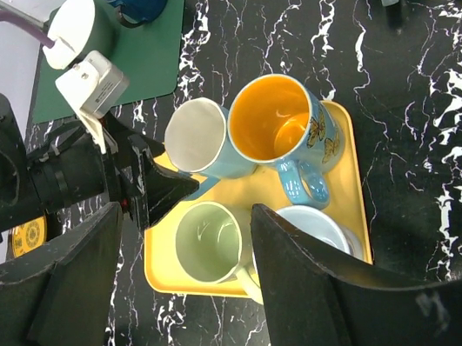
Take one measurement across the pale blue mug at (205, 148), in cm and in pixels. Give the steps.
Real size ≈ 9.4 cm
Edges: (185, 103), (219, 179)
Apparent size = √((219 − 185)² + (179 − 103)²) = 83 px
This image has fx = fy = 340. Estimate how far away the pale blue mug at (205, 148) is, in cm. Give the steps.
Distance from the camera = focal length × real size / apparent size = 340 × 9.4 / 83 = 38.5 cm
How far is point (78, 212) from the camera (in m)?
0.649
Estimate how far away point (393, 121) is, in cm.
35.5
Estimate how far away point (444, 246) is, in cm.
31.1
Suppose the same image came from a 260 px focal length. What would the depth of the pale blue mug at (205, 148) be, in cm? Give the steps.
Distance from the camera = focal length × real size / apparent size = 260 × 9.4 / 83 = 29.4 cm
